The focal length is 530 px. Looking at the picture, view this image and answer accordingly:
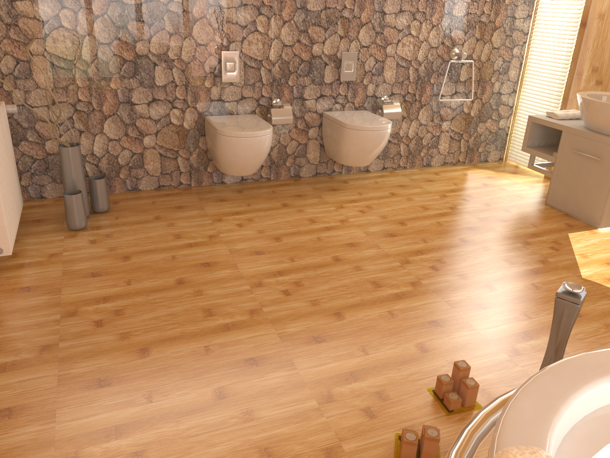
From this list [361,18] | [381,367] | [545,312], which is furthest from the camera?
[361,18]

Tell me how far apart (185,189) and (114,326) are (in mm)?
1700

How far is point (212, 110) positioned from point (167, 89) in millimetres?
334

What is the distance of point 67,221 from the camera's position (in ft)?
9.87

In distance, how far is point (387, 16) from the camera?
3821mm

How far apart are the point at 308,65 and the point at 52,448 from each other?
2.92m

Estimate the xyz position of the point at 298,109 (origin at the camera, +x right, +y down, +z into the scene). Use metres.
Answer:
(-0.05, -0.87, 3.84)

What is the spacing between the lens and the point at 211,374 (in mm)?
1948

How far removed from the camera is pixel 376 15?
3787 mm

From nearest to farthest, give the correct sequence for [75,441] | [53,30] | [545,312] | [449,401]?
[75,441]
[449,401]
[545,312]
[53,30]

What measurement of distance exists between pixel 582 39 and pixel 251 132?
103 inches

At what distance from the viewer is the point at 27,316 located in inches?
87.8

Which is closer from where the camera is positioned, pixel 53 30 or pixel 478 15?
pixel 53 30

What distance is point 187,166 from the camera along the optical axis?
146 inches

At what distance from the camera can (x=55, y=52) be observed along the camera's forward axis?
3.14 metres

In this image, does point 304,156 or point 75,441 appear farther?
point 304,156

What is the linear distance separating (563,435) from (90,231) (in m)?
2.75

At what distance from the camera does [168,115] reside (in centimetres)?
352

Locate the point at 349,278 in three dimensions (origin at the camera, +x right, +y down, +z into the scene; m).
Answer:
(0.22, 0.25, 2.66)

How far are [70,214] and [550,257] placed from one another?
8.93 feet

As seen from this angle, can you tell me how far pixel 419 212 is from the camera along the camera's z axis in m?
3.54

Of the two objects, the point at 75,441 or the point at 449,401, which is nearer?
the point at 75,441

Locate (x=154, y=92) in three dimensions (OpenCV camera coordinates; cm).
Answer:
(-98, -89, 343)
